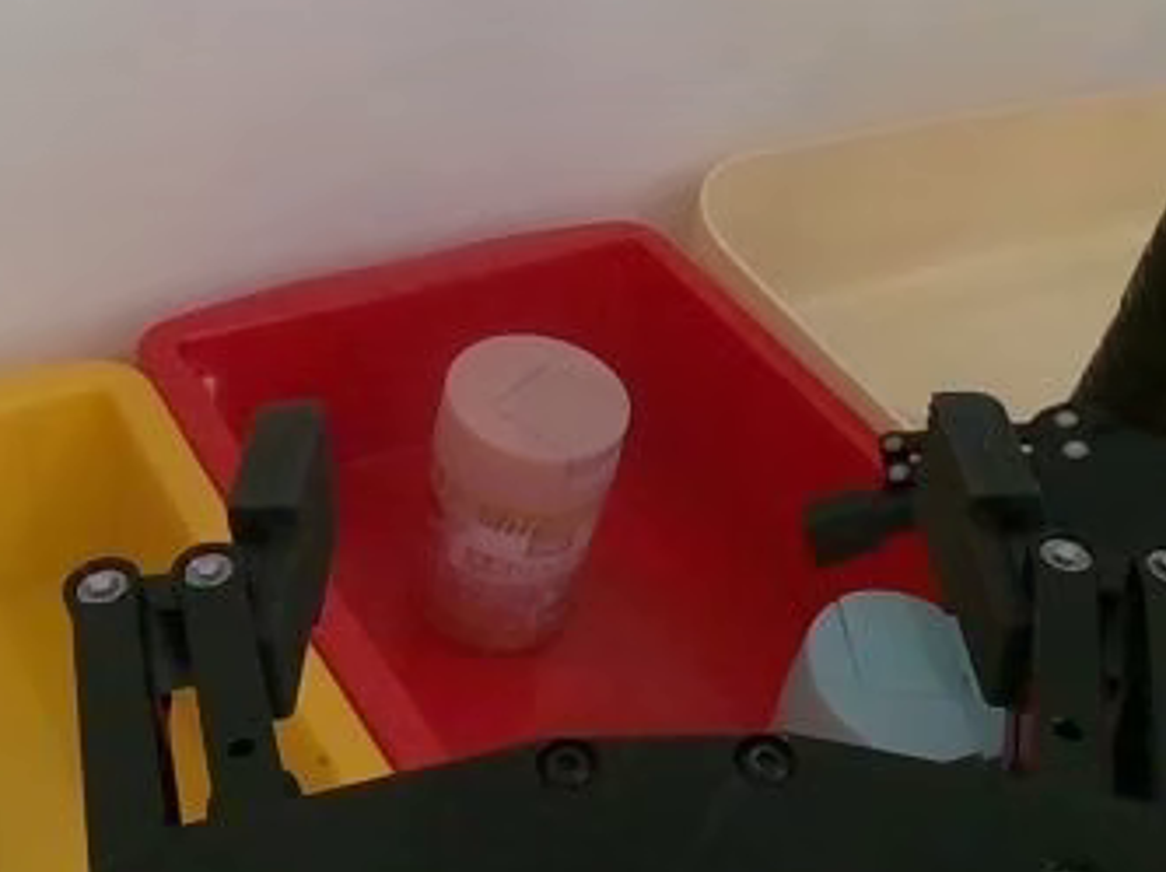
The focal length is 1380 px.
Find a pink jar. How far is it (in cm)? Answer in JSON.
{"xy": [533, 418], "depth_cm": 37.2}
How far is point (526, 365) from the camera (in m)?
0.39
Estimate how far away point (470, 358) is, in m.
0.38
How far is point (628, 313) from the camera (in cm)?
48.9
